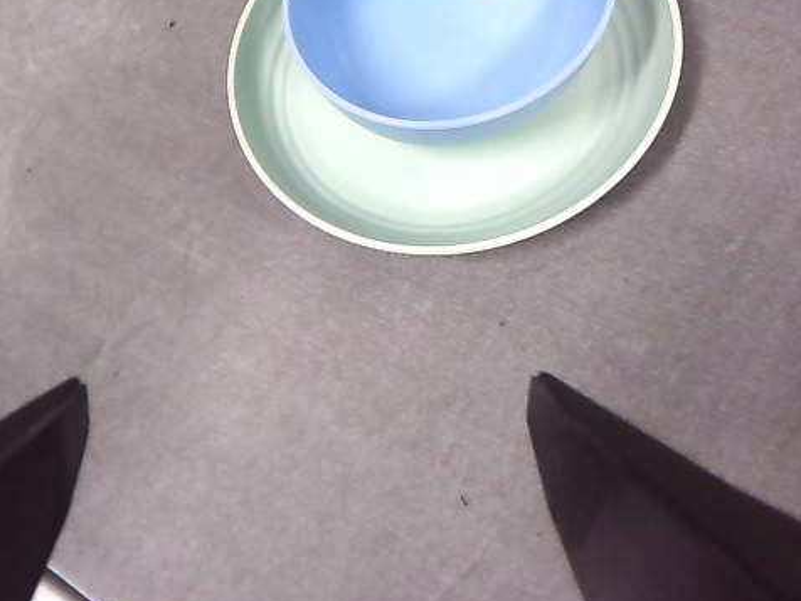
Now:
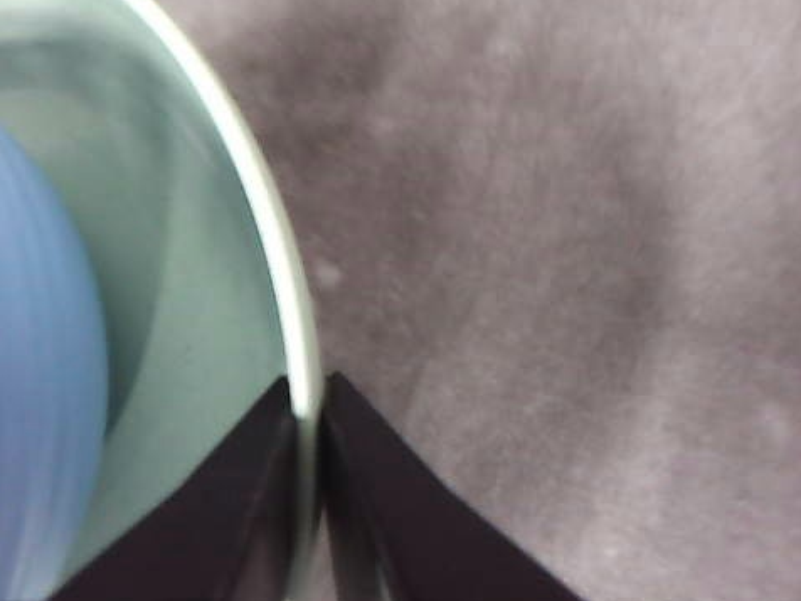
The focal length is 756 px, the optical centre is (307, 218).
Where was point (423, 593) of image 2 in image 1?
on the gripper
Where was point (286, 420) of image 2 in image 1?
on the gripper
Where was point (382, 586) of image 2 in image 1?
on the gripper
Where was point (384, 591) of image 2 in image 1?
on the gripper
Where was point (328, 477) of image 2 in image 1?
on the gripper
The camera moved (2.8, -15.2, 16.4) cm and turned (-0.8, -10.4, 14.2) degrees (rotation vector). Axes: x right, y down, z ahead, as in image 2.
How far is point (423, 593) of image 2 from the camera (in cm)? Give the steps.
In image 1: it moves with the camera, so can't triangulate
Depth by eye: about 6.8 cm
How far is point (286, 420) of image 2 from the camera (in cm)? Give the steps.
In image 1: it moves with the camera, so can't triangulate
Depth by eye: about 10.5 cm
